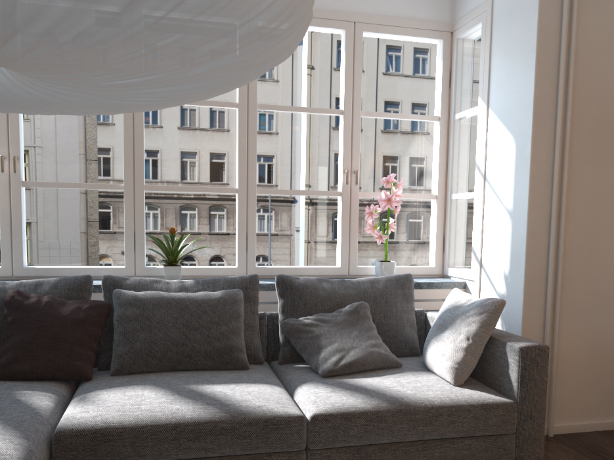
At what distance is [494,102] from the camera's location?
11.5ft

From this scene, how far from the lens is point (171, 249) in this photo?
11.4 ft

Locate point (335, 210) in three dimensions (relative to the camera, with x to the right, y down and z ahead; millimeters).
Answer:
(2615, -1736, 54034)

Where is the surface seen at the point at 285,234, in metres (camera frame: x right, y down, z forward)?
(-2.11, 0.47, 56.80)

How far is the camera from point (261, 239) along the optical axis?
57034mm

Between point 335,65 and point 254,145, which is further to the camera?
point 335,65

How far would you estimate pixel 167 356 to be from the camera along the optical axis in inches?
108

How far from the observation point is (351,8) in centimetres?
388

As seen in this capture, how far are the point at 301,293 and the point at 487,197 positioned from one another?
4.28 feet

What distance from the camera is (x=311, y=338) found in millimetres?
2925

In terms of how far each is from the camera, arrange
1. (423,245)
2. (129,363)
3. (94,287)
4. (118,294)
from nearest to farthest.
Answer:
(129,363) → (118,294) → (94,287) → (423,245)

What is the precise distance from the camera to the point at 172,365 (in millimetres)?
2760

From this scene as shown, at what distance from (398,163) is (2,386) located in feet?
170

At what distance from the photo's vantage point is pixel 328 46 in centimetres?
5395

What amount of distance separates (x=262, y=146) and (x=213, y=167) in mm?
5191

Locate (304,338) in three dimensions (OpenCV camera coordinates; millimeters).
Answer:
(-14, 554, 2936)

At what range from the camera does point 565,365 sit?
3213 millimetres

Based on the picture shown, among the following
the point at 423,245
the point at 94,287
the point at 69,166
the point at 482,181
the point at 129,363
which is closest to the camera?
the point at 129,363

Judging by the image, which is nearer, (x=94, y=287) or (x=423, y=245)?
(x=94, y=287)

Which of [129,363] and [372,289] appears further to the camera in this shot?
[372,289]

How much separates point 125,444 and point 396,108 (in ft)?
174

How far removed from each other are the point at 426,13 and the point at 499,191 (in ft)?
4.55

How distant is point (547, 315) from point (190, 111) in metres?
57.0
